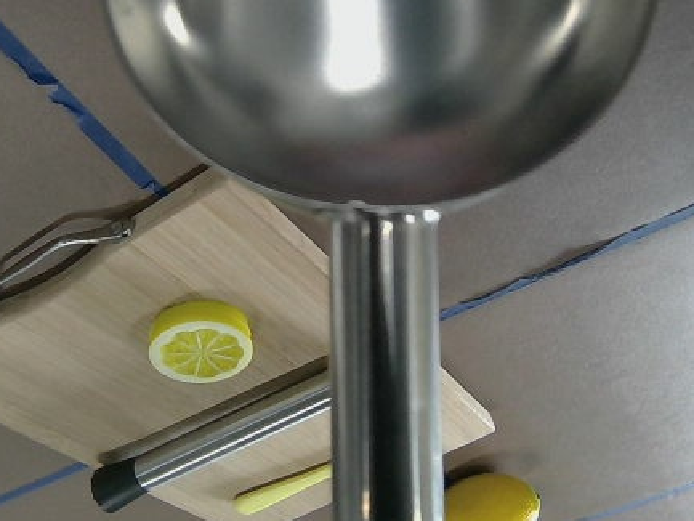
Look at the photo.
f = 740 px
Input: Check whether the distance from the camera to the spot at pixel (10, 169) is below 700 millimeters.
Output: Yes.
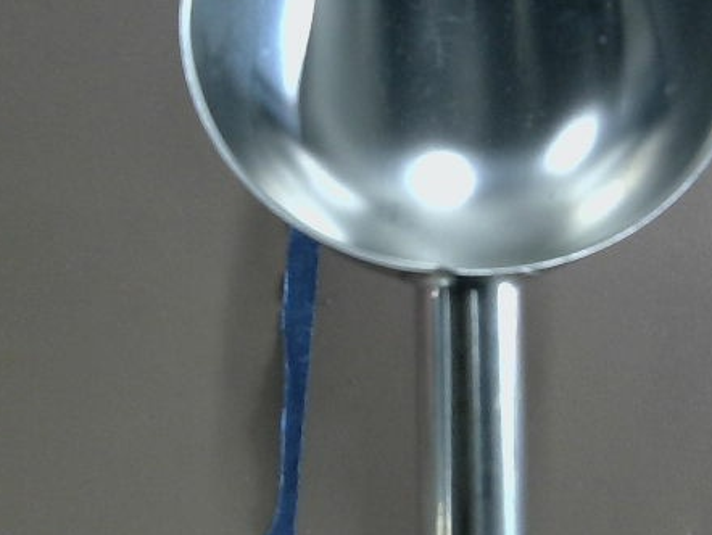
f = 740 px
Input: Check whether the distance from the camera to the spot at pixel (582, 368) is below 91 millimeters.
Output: No.
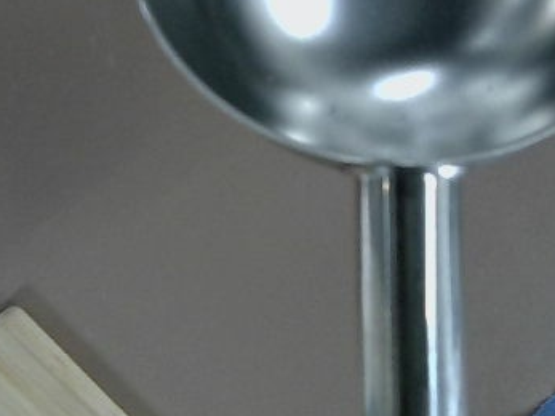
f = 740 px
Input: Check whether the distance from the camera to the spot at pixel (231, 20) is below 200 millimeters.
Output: Yes.
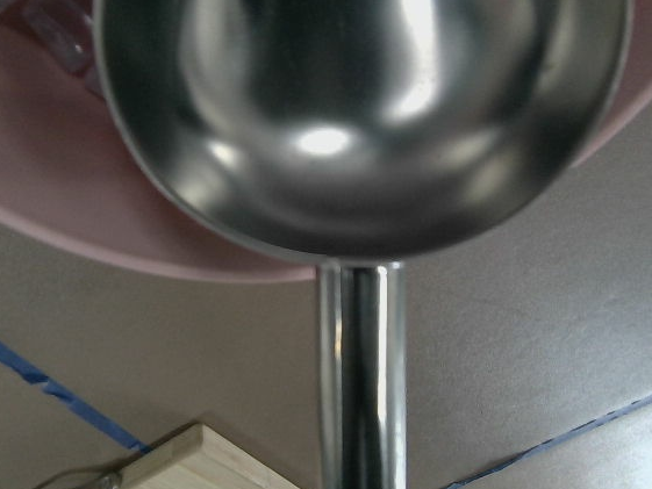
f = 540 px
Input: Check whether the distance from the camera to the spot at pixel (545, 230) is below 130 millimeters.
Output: No.
